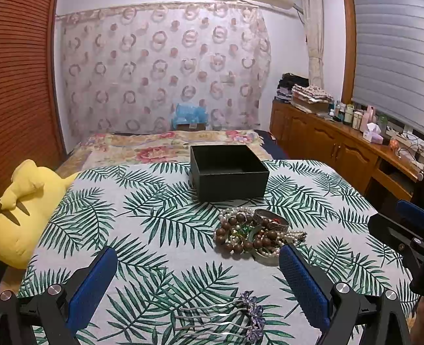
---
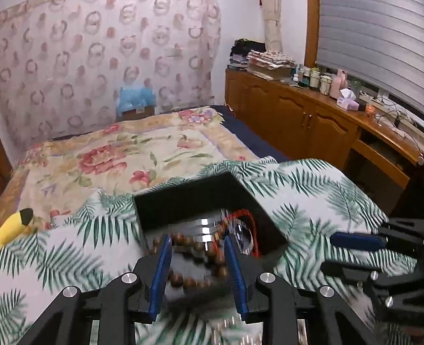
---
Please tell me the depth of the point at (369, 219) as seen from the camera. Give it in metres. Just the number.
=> 0.28
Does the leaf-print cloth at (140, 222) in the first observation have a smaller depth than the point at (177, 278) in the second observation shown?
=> No
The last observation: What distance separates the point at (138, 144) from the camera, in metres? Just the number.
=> 1.03
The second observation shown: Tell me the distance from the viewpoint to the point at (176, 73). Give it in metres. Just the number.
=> 1.82
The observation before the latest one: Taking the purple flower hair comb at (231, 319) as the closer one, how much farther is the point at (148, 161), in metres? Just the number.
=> 0.95
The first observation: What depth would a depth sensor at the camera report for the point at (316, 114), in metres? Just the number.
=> 1.61
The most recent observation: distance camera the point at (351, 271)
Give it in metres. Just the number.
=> 0.12
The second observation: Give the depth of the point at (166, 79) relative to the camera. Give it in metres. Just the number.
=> 1.82
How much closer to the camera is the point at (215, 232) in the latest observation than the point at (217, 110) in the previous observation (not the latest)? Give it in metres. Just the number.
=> 1.98
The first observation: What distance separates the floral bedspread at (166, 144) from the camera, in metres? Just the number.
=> 1.37
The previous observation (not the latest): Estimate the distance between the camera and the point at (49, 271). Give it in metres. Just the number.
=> 0.18
